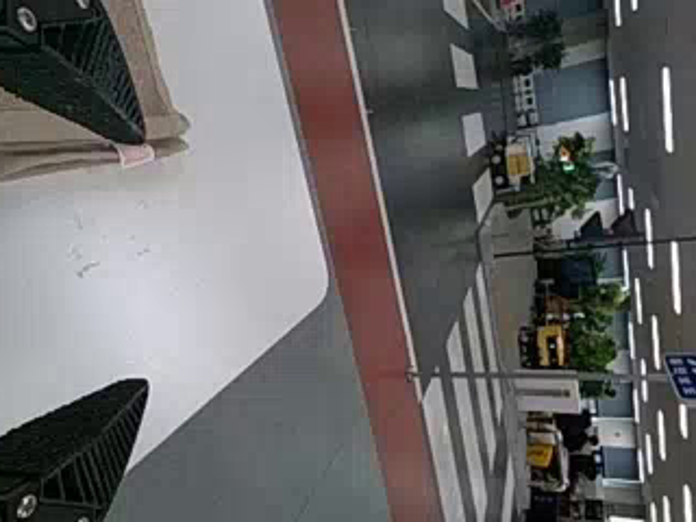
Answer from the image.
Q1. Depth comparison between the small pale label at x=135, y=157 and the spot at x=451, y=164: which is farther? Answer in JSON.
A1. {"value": "spot at x=451, y=164"}

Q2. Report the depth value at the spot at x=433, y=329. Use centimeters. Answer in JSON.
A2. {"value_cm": 408.1}

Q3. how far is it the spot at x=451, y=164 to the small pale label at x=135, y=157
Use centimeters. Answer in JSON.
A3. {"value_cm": 546.8}

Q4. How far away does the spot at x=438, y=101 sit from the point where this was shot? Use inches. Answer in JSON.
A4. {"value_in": 204.1}

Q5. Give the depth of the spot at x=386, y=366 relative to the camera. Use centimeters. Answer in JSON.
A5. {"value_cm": 298.6}

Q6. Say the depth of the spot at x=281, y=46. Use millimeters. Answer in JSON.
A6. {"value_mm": 2171}

